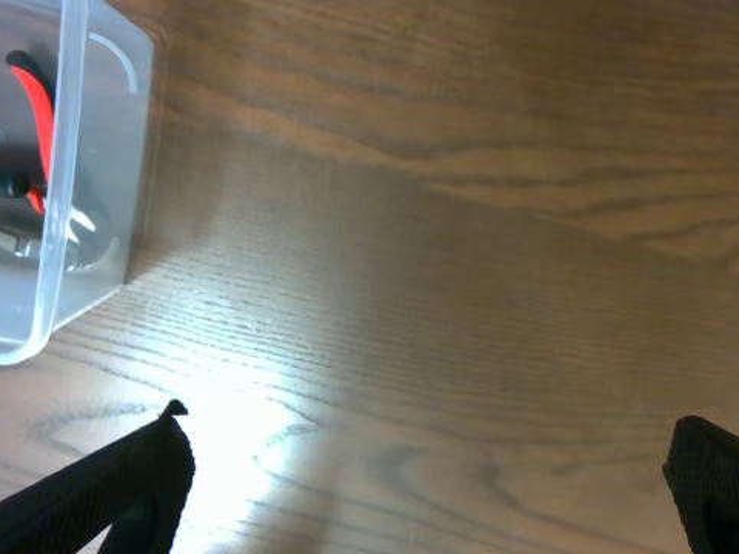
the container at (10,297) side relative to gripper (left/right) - Left.
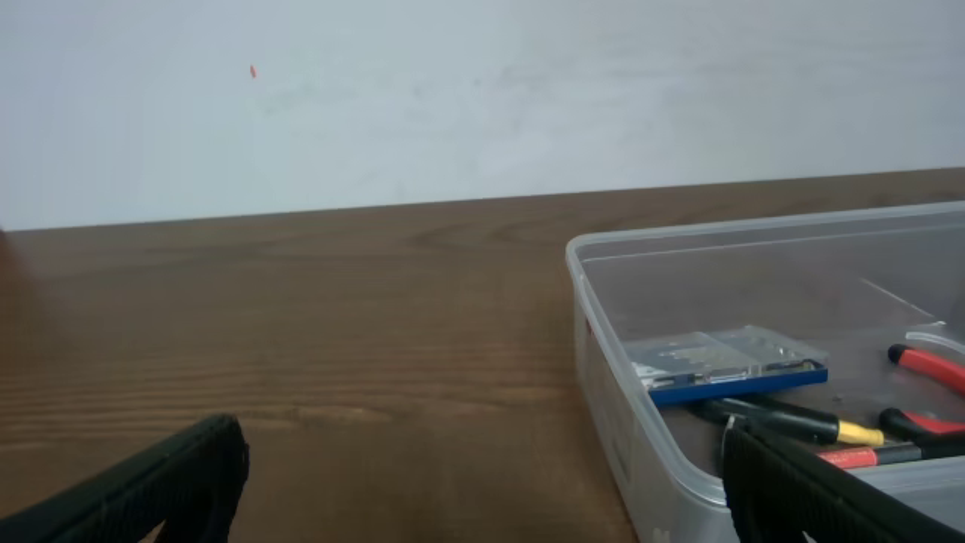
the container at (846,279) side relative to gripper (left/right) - Right.
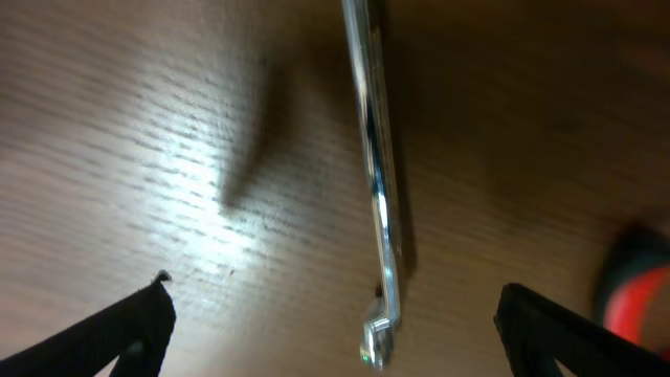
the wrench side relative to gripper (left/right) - Right.
